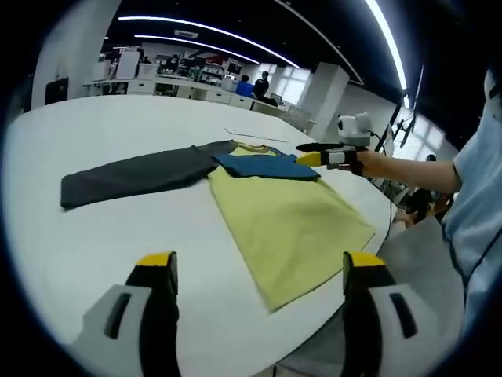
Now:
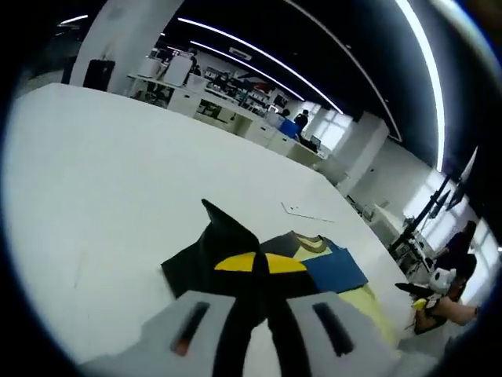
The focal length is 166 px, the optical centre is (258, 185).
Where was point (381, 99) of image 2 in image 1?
[333, 47]
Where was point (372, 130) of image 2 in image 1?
[331, 78]
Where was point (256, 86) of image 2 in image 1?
[209, 60]
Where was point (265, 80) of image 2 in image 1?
[216, 53]
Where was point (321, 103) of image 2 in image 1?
[276, 62]
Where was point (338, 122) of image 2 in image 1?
[297, 76]
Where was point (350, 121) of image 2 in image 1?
[308, 74]
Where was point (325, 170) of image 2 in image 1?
[290, 120]
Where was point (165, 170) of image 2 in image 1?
[130, 125]
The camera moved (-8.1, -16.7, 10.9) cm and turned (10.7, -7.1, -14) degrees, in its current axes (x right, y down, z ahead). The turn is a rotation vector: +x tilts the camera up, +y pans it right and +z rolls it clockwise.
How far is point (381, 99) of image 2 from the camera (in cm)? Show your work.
Same point in image 1: (333, 47)
Lens distortion: too large to triangulate
Estimated depth ≈ 242.2 cm
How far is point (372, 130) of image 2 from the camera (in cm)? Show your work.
Same point in image 1: (331, 78)
Lens distortion: too large to triangulate
Estimated depth ≈ 336.0 cm
